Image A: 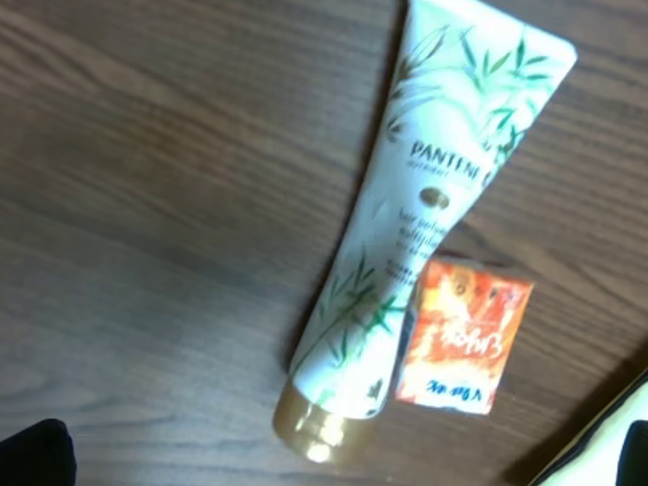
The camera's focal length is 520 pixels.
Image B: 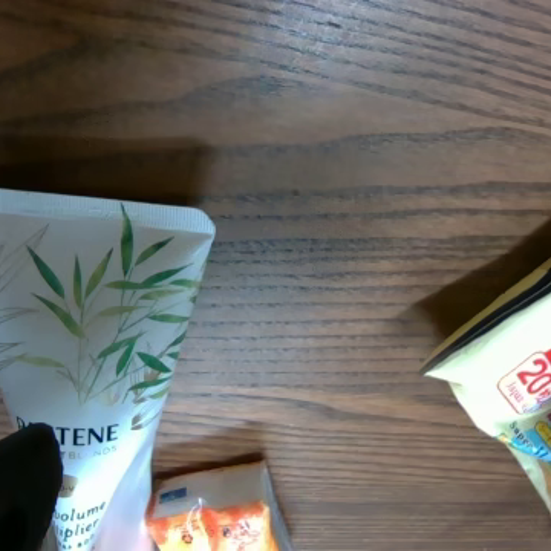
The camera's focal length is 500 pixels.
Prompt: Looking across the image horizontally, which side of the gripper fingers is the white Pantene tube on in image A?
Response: right

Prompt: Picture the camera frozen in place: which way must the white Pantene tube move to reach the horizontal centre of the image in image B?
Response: right

